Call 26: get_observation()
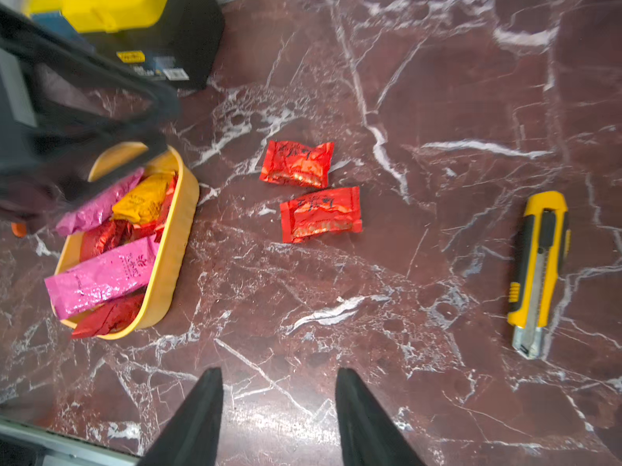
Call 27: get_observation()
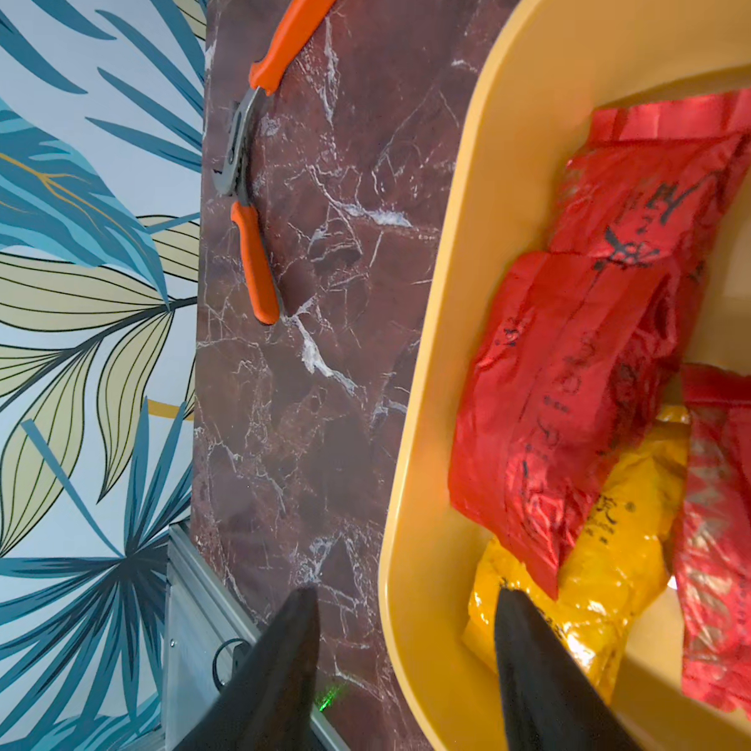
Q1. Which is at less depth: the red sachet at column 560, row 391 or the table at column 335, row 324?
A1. The red sachet

